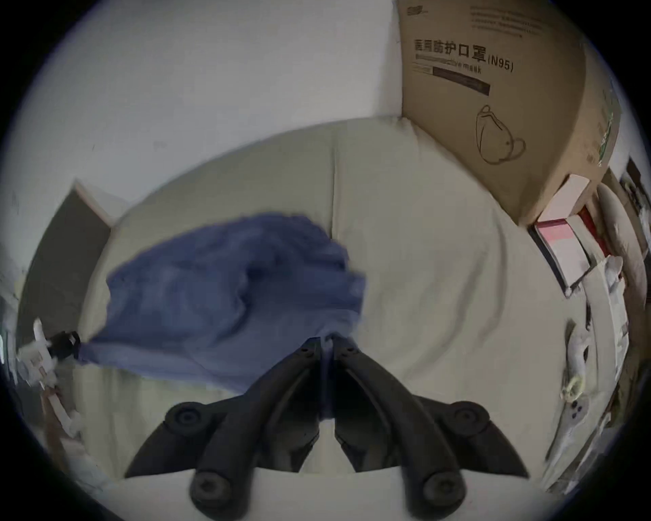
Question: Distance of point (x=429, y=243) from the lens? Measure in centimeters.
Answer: About 25.5 centimeters

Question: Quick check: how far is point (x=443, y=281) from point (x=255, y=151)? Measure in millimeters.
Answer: About 596 millimeters

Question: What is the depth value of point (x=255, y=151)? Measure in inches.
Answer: About 20.1 inches

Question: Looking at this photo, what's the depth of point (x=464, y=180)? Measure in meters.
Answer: About 0.319 meters

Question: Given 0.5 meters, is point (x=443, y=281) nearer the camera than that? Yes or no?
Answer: Yes

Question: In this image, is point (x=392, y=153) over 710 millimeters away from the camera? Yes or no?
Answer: No

